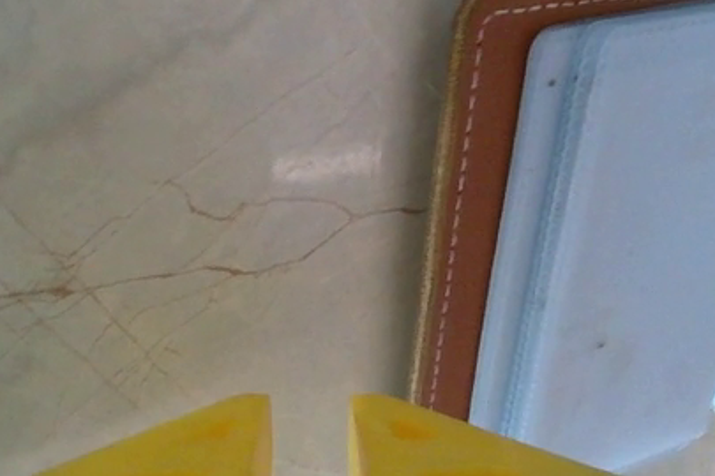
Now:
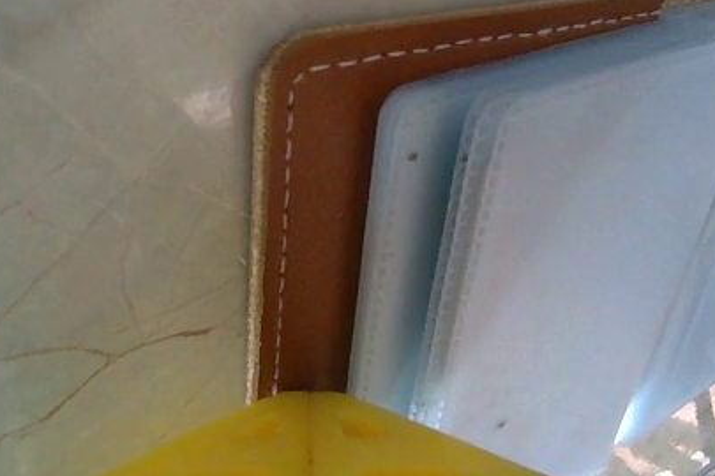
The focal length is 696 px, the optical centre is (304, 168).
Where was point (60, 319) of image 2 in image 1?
[327, 175]
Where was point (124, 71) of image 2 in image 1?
out of view
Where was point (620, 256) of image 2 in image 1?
out of view
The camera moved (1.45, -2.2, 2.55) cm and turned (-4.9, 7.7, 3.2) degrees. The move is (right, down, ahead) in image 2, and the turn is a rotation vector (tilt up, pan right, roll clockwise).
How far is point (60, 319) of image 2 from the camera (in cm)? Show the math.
Same point in image 1: (327, 175)
Lens distortion: small
With the camera's turn undone = (327, 175) rotated by (4.9, -7.7, -3.2) degrees = (232, 117)
Shift in y = 117 - 319 = -202 px
Pixels from centre = 117 - 168 = -51 px
Depth = (focal length * move down - pixels from centre * move ahead) / shift = (696 * (-2.2) - (-51) * 2.55) / (-202) = (-1531.2 - (-130.05)) / (-202) = -1401.15 / (-202) = 6.9 cm
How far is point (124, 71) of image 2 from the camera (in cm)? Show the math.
Same point in image 1: out of view, so can't triangulate
Depth: about 6.0 cm
